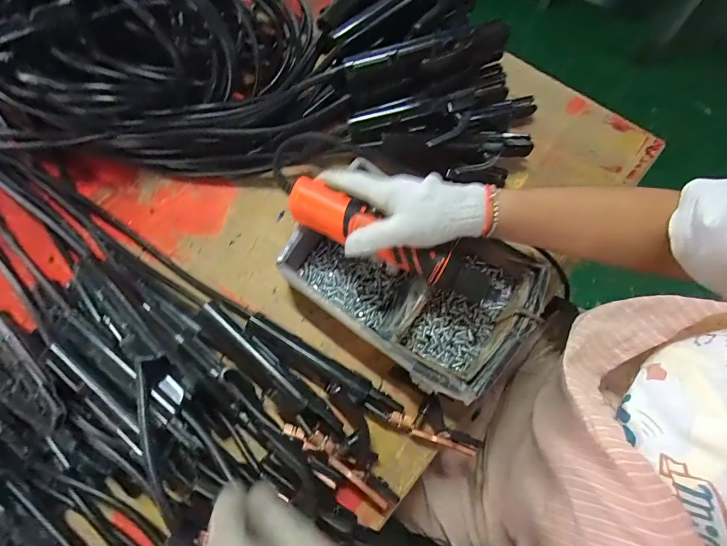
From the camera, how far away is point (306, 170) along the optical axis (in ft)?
1.650

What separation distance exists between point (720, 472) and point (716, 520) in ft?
0.081

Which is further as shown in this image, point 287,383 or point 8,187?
point 8,187

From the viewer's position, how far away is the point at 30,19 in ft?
1.453

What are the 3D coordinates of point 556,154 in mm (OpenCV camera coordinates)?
(262, -161, 506)

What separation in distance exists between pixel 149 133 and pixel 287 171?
0.629ft

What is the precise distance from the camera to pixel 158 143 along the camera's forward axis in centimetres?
50.8

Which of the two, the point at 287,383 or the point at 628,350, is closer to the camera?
the point at 628,350

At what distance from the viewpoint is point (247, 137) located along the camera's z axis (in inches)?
19.16

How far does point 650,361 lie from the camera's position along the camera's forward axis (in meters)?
0.258

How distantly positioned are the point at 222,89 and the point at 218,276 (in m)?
0.248

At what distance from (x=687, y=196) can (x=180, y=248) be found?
0.537 m

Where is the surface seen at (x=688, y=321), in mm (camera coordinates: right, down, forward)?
(214, 32, 245)

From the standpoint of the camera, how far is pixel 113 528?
37.3cm

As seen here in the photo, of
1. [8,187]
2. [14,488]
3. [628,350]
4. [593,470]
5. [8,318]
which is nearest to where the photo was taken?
[593,470]

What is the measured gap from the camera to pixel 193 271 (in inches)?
18.33

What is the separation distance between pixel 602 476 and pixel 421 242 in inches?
8.70

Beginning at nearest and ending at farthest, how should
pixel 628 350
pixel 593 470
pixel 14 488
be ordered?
pixel 593 470 → pixel 628 350 → pixel 14 488

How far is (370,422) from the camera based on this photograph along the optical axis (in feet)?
1.346

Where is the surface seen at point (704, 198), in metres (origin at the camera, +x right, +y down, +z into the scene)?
(0.278, -0.061, 0.303)

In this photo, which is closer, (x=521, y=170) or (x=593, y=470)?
(x=593, y=470)

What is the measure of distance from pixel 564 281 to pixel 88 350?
1.711ft

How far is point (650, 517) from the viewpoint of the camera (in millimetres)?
188
